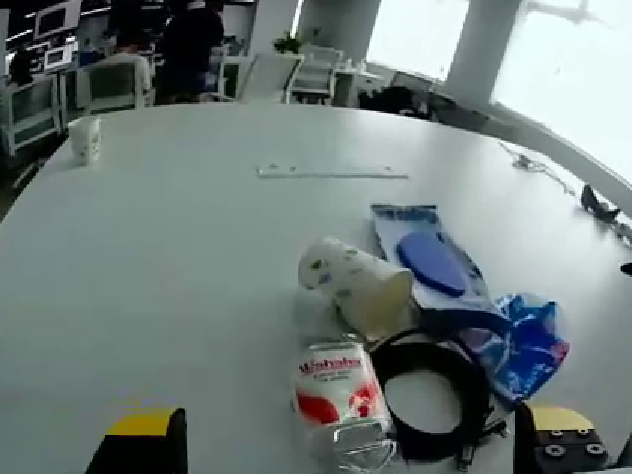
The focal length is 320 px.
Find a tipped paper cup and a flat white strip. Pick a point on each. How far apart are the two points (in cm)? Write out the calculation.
Tipped paper cup: at (352, 285), depth ≈ 24.5 cm
Flat white strip: at (333, 172), depth ≈ 53.1 cm
Offset across the image ≈ 18.7 cm
Depth offset = 53.1 - 24.5 = 28.6 cm
Straight-line distance = √(offset across the image² + depth offset²) = √(18.7² + 28.6²) = 34.2 cm
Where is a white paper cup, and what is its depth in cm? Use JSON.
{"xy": [85, 139], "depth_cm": 39.5}
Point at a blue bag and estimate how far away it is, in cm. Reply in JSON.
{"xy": [524, 342], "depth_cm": 28.4}
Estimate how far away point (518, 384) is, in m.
0.248
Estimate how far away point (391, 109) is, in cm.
243.4
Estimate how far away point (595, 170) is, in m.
1.620
